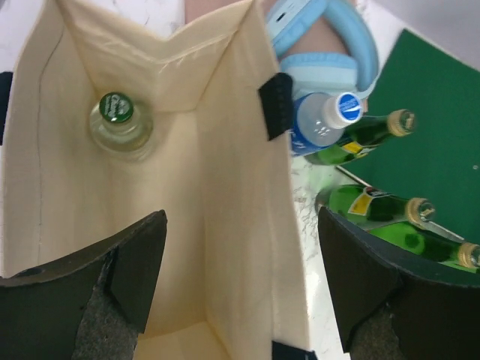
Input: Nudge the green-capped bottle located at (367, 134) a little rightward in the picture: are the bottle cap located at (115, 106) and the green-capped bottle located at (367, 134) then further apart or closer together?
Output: Further apart.
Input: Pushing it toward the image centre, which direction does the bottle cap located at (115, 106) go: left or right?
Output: Right.
